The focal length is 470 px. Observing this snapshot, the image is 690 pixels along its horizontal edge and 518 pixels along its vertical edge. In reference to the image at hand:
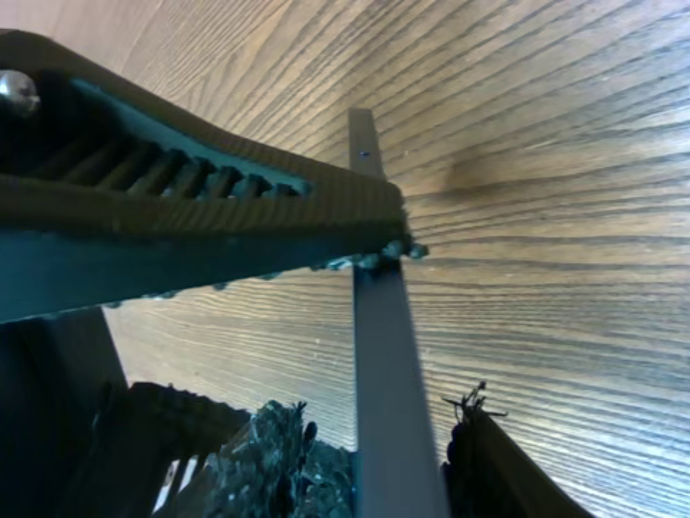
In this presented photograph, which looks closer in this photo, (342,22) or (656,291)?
(656,291)

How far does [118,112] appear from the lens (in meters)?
0.082

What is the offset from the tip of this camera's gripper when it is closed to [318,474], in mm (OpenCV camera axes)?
(-14, 21, 26)

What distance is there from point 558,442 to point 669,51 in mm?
143

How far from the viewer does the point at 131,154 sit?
81mm

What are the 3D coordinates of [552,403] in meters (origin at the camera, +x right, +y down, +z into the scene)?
(0.082, 0.057, 0.177)

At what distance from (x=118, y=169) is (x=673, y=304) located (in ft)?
0.512

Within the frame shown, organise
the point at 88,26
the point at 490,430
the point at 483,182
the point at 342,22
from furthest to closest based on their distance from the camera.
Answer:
the point at 88,26, the point at 342,22, the point at 483,182, the point at 490,430

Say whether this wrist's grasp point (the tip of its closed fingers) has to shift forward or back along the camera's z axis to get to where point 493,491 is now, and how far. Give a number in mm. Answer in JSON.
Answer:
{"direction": "back", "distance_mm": 30}

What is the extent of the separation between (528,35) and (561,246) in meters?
0.079

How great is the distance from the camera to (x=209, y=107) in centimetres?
37.9

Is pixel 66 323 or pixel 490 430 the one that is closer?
pixel 490 430

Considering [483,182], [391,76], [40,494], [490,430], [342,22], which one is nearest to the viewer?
[490,430]

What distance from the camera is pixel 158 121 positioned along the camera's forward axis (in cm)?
8.0

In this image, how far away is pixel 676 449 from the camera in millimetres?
144

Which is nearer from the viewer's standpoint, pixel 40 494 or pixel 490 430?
pixel 490 430

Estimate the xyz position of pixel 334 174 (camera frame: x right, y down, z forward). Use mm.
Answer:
(-2, -14, 76)

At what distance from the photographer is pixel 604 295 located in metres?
0.156

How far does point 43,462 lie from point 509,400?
6.33 inches

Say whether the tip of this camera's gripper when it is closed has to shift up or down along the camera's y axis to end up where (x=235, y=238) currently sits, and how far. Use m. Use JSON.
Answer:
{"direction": "up", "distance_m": 0.037}

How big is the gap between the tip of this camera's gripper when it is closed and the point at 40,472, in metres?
0.080

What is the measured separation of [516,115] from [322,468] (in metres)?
0.140

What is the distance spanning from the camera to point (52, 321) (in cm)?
10.9

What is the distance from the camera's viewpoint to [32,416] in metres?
0.110

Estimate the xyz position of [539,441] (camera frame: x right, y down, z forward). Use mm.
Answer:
(80, 74, 184)

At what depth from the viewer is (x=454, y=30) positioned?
0.189m

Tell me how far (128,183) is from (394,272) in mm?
44
